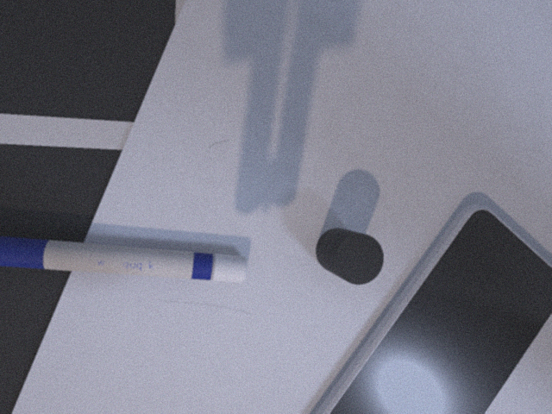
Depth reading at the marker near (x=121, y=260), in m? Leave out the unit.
0.17
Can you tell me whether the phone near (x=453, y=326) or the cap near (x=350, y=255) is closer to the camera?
cap
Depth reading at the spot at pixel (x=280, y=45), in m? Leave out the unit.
0.19
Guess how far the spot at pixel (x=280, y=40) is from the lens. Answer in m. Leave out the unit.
0.19
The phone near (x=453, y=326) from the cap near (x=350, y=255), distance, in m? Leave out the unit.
0.07
